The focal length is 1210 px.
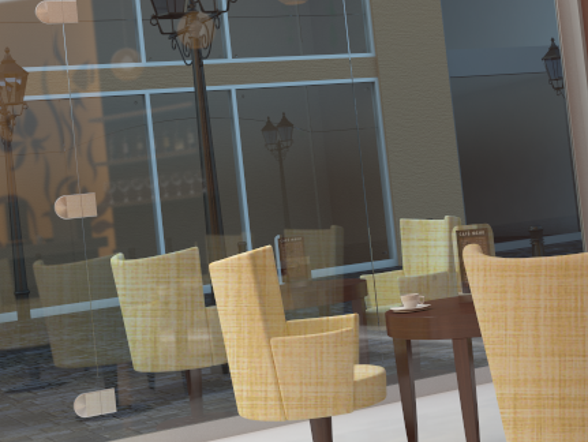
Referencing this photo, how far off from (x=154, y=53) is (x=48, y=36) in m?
0.56

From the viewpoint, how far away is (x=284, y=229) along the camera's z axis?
6.75 metres

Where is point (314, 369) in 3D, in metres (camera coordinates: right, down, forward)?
(0.08, 0.57, 4.76)

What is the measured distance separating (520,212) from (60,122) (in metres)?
2.87

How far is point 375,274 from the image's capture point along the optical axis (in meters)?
6.98

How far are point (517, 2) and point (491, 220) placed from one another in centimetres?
140

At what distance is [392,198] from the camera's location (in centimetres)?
704

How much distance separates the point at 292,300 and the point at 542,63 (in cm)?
227

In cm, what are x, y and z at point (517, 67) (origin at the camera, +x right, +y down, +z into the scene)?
(140, -96, 745)

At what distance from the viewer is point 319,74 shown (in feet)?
22.6

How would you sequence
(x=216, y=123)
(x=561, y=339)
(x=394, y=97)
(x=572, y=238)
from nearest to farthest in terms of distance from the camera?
(x=561, y=339)
(x=216, y=123)
(x=394, y=97)
(x=572, y=238)

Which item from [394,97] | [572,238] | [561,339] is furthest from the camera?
[572,238]

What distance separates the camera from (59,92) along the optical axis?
246 inches

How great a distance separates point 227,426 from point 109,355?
0.75 meters

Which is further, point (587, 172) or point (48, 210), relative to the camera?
point (587, 172)

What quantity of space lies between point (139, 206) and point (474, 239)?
1.98 m

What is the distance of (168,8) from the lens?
6508 mm

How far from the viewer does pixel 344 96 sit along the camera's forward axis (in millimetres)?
6937

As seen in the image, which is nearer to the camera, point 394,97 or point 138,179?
point 138,179

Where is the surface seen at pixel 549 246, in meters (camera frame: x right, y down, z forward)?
(1.60, 0.16, 7.50)

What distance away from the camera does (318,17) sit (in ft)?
22.6

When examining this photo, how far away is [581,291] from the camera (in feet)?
9.57
